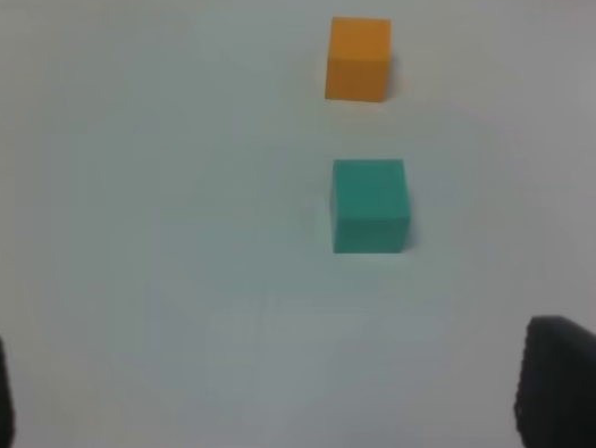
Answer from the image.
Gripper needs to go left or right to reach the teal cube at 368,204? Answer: From what I can see, right.
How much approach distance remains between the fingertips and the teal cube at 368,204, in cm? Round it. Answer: Around 25 cm forward.
